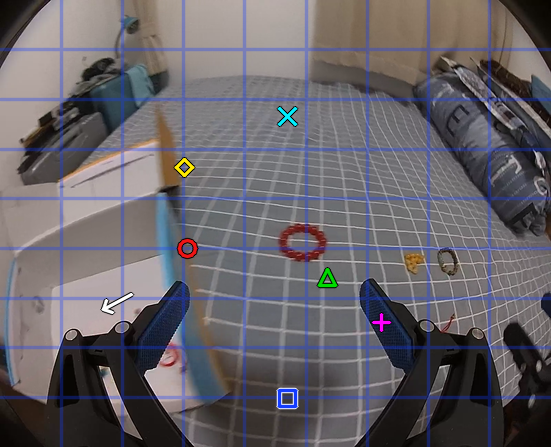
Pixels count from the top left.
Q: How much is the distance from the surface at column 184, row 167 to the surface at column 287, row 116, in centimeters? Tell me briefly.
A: The distance is about 43.4 cm.
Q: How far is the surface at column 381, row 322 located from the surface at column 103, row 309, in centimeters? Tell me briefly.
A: Around 36.0 cm.
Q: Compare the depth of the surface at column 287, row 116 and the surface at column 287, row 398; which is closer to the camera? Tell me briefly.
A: Closer: the surface at column 287, row 398
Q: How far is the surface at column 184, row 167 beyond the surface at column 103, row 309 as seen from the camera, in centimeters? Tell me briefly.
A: Something like 24.6 cm.
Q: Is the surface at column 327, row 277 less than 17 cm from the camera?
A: nope
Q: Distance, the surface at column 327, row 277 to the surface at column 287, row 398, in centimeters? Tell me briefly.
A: Looks like 17.5 cm.
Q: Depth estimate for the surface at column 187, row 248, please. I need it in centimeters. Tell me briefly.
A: About 31.7 cm from the camera.
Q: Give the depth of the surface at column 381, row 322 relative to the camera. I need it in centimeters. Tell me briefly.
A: 7.9 cm or so.
